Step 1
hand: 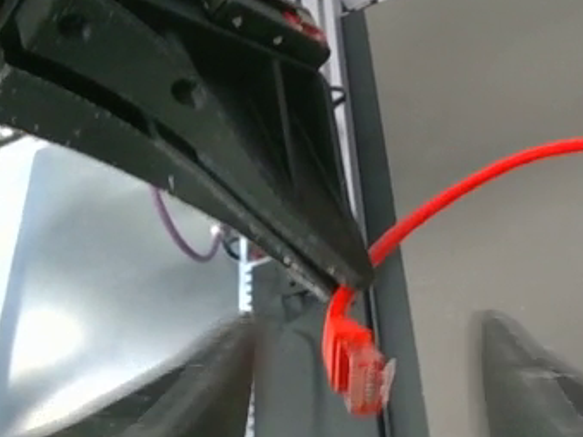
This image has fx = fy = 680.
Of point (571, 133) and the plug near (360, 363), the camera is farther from point (571, 133).
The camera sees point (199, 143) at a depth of 20.2 cm.
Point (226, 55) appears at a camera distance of 21.3 cm.
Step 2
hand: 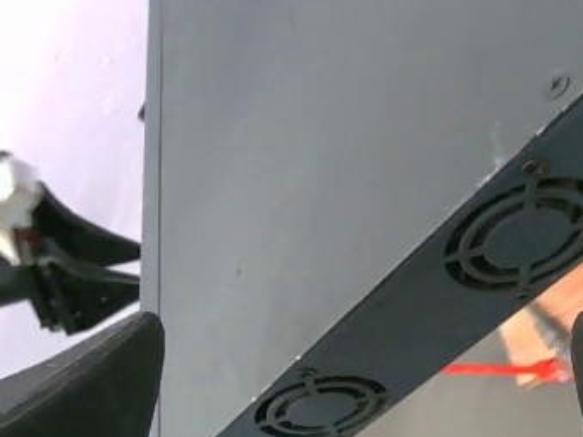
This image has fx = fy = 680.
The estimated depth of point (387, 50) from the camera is 17.0 cm.
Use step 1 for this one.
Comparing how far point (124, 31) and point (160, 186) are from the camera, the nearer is point (124, 31).
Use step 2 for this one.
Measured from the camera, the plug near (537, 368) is 44.6 cm away.
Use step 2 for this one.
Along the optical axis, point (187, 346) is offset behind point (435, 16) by 6.9 cm.
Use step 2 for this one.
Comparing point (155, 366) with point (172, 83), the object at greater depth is point (172, 83).
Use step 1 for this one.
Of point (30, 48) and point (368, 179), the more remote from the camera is point (368, 179).
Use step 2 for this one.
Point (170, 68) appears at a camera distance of 33.8 cm.
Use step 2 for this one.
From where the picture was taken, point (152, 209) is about 30.1 cm away.
